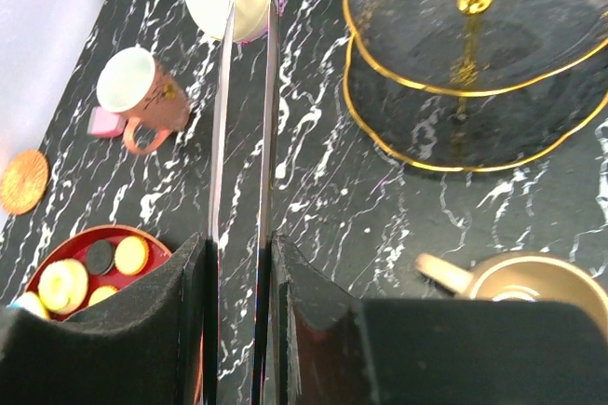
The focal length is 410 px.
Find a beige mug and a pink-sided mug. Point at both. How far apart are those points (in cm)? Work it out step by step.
Beige mug: pixel (520, 276), depth ≈ 29.5 cm
Pink-sided mug: pixel (139, 92), depth ≈ 45.9 cm
Offset across the image ≈ 37.4 cm
Depth offset = 45.9 - 29.5 = 16.4 cm
Straight-line distance = √(offset across the image² + depth offset²) = √(37.4² + 16.4²) = 40.8 cm
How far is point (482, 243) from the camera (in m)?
0.374
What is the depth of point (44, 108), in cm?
69.1
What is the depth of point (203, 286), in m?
0.125
